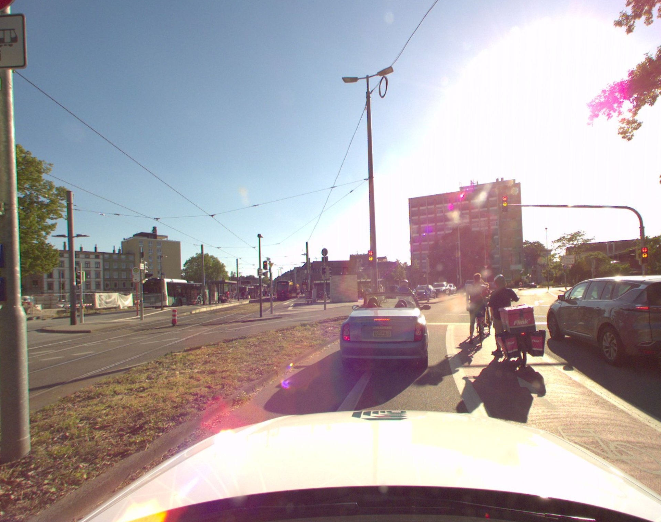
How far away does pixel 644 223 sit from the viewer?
14776 mm

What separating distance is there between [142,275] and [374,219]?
15427 mm

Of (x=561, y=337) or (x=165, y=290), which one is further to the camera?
(x=165, y=290)

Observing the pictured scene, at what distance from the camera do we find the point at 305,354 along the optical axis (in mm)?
7133

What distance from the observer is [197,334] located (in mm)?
13268

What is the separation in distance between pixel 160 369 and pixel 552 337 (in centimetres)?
931

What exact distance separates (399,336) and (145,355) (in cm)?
701

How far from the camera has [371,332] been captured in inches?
229

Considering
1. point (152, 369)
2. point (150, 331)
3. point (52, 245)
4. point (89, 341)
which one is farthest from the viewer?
point (52, 245)

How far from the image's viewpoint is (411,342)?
5509mm

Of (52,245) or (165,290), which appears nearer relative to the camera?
(165,290)

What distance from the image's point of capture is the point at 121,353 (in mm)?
9784

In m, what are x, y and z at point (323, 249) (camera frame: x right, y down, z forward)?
(-0.35, -0.81, 25.42)

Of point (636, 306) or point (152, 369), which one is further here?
point (152, 369)

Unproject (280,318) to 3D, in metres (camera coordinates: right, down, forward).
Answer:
(-2.67, 3.24, 18.94)

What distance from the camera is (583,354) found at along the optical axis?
6285mm

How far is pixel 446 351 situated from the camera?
7.24 meters

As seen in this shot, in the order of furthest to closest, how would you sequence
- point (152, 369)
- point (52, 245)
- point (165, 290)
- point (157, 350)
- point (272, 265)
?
point (52, 245) → point (165, 290) → point (272, 265) → point (157, 350) → point (152, 369)

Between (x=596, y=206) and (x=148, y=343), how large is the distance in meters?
20.3

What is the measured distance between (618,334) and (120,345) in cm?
1341

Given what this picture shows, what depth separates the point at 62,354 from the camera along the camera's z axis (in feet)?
33.0

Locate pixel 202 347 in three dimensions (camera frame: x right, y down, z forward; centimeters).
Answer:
(-310, 215, 864)

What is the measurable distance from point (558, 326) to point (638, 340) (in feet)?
10.8
